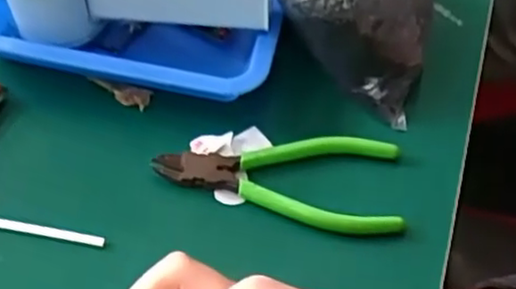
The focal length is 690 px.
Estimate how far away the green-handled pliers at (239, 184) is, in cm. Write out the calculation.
Opposite edges: (152, 158), (397, 158)
True span parallel to the image plane: about 12.6 cm
Span in pixels = 397 - 152 = 245 px
Distance from the camera = focal length * true span / span in pixels = 690 * 12.6 / 245 = 35.5 cm
